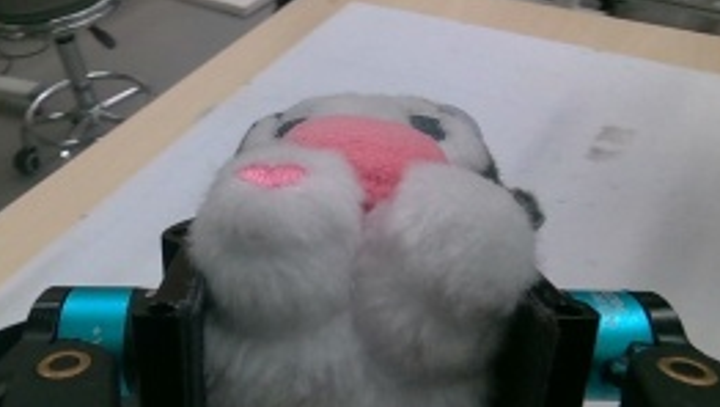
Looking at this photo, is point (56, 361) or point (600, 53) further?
point (600, 53)

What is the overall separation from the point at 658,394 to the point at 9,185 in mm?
1631

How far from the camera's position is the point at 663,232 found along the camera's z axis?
1.328ft

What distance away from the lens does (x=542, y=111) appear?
0.51 meters

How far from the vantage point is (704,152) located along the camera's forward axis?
0.47 meters

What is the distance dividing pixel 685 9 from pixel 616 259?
6.300ft

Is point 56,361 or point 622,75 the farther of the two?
point 622,75

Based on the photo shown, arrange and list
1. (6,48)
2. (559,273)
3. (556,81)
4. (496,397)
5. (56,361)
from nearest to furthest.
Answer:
(56,361), (496,397), (559,273), (556,81), (6,48)

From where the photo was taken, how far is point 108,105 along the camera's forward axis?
1474mm

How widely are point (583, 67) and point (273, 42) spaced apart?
0.30 m

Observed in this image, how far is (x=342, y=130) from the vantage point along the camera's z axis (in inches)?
4.21

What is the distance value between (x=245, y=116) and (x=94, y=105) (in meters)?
1.08

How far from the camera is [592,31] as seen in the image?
2.078 feet

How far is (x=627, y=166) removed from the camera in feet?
1.50

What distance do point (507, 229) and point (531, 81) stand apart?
486 mm

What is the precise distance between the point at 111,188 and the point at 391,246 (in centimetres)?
41.4

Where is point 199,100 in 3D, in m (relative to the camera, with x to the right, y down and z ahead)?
(-0.151, -0.096, 0.547)

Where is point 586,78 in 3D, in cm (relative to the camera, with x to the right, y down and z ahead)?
(19.1, -10.7, 54.7)

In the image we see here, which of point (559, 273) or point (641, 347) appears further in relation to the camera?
point (559, 273)

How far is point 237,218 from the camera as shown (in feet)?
0.27

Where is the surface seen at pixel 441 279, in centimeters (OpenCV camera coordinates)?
(1.0, 1.0, 8.1)

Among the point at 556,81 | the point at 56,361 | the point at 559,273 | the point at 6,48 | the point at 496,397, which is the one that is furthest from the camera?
the point at 6,48

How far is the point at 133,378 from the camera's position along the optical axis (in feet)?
0.25
